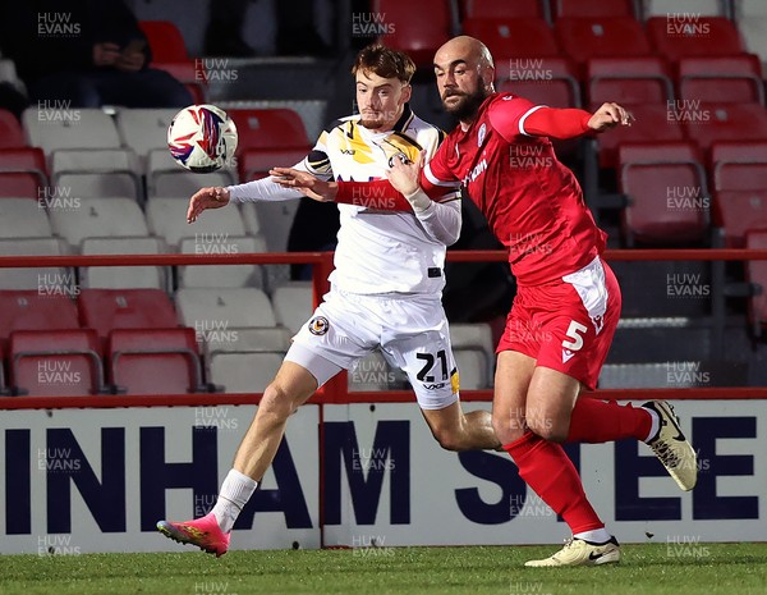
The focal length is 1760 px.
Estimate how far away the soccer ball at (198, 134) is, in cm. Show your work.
Edge pixels: (167, 138), (238, 138)
Physical span ≈ 28.3 cm
Apparent span = 238 - 167 = 71 px
Depth = focal length × physical span / apparent span = 1760 × 28.3 / 71 = 701.5 cm
